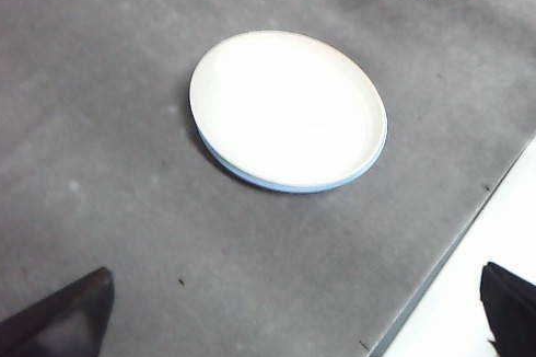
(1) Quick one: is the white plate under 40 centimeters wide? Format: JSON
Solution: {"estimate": true}
